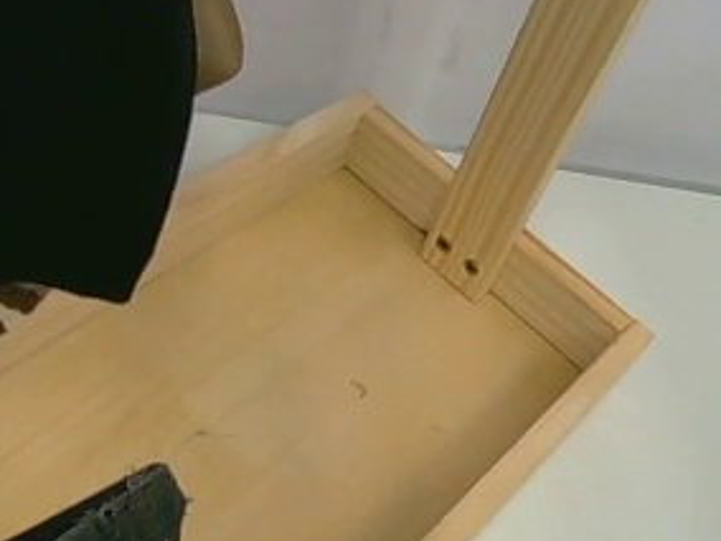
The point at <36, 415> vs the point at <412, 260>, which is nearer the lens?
the point at <36, 415>
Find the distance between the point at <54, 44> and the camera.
0.279 metres
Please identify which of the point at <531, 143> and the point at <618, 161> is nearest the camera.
the point at <531, 143>
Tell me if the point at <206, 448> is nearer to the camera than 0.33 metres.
no
